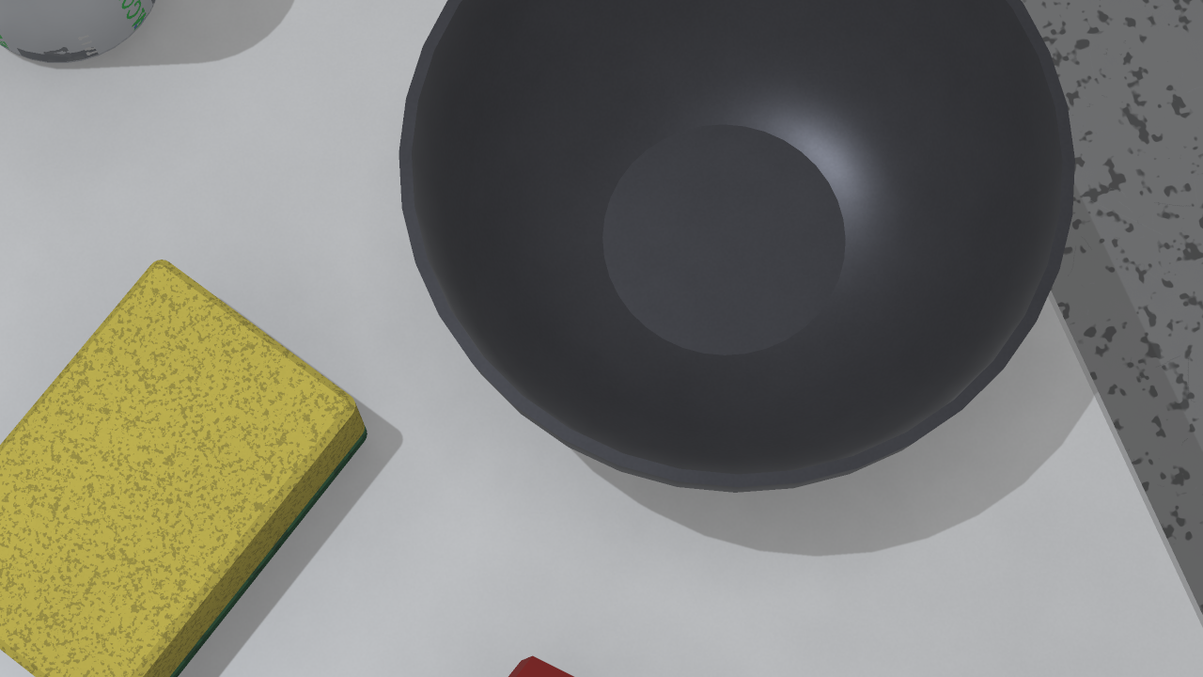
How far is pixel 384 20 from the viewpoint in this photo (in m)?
0.633

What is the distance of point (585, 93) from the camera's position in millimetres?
612

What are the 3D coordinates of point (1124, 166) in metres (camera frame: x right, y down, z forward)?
(0.312, -0.102, 1.395)

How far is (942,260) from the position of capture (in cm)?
59.6

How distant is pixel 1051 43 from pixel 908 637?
2.922 feet

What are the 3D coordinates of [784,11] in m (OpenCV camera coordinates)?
(0.048, -0.085, 0.611)

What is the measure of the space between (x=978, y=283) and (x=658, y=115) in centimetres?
9.8

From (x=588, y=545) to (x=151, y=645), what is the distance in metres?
0.112

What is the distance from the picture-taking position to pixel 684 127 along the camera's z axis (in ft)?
2.033

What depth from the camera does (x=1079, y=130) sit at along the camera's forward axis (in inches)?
55.19

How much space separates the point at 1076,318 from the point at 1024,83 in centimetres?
81.9

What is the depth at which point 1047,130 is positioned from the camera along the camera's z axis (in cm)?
56.2

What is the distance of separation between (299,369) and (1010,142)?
18.5 centimetres

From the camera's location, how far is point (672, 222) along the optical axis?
0.612 meters

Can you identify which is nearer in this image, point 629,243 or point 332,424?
point 332,424

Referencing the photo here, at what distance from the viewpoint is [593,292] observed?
0.606 meters

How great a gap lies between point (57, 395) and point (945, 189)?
0.229 metres

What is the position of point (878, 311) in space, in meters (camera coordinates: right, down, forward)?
(0.071, -0.007, 0.602)

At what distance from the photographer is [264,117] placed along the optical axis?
625 mm
